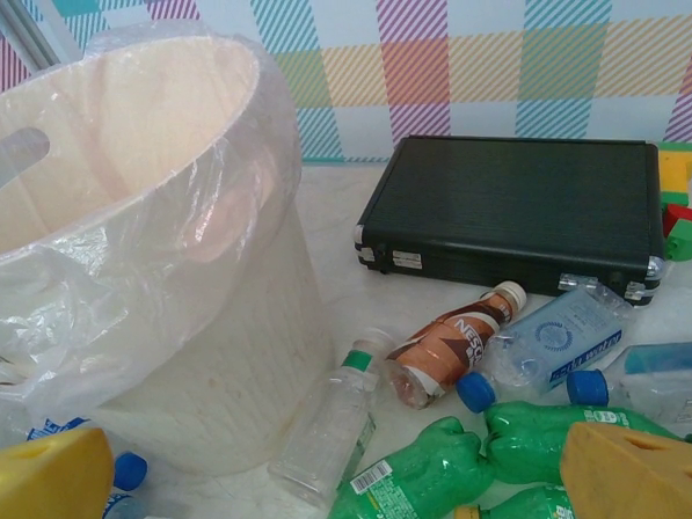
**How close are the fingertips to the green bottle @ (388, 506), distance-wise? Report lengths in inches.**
10.1 inches

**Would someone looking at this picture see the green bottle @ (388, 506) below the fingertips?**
yes

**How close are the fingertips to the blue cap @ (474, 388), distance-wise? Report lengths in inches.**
12.5 inches

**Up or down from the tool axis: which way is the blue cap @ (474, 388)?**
down

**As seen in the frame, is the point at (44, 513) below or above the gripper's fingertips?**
below

